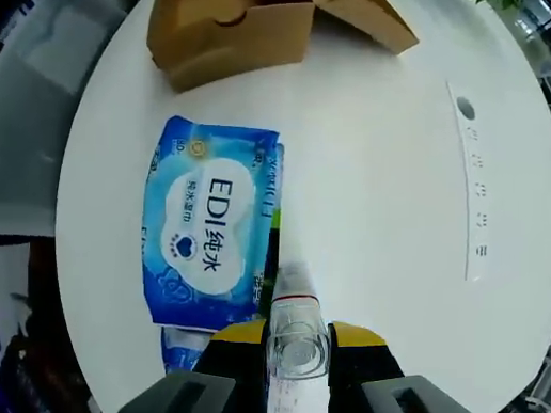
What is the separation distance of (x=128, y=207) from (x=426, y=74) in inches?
16.64

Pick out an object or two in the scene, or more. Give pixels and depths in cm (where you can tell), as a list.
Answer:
- soft wipes pack [208,221]: 17.2 cm
- clear plastic bottle [293,303]
- socket strip [476,183]: 21.5 cm

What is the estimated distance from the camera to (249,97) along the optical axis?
22.3 centimetres

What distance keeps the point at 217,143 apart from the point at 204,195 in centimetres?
4.4

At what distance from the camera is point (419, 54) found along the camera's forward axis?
0.235 meters

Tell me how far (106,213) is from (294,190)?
0.216 meters

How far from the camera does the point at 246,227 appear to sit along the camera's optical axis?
0.570ft

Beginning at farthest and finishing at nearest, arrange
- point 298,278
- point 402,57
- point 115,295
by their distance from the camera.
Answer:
point 402,57 → point 115,295 → point 298,278

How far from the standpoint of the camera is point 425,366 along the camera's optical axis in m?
0.190

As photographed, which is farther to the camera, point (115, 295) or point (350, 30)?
point (350, 30)

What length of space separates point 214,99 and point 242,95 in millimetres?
32

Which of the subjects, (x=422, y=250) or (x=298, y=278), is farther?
(x=422, y=250)

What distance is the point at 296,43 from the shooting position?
19.2 cm

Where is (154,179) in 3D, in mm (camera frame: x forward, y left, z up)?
(177, 107, 24)

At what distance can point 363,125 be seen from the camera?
0.220m

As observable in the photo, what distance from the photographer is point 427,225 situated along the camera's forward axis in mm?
209

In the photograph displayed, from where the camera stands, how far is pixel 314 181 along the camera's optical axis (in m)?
0.214

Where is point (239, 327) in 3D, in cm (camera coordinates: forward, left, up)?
(9.4, 1.8, -5.6)
